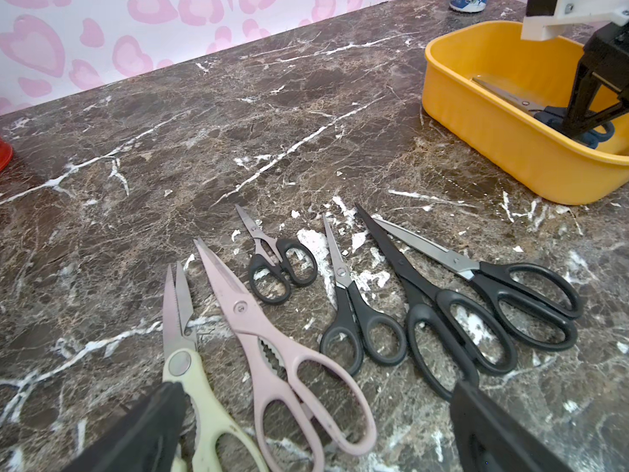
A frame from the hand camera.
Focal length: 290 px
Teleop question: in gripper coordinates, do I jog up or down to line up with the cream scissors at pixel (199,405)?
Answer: Go down.
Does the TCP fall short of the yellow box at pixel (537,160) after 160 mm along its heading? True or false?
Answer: true
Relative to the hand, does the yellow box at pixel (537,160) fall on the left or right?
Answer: Confirmed: right.
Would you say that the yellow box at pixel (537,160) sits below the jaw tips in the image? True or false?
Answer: False.
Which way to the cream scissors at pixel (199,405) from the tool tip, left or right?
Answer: It's left for the cream scissors at pixel (199,405).
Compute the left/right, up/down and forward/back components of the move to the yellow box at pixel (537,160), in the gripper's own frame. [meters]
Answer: Shift 0.205 m right, 0.025 m up and 0.203 m forward.
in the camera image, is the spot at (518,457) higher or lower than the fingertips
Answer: The spot at (518,457) is lower in the camera image.
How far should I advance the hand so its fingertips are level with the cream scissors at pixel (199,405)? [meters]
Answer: Close to 0.058 m.
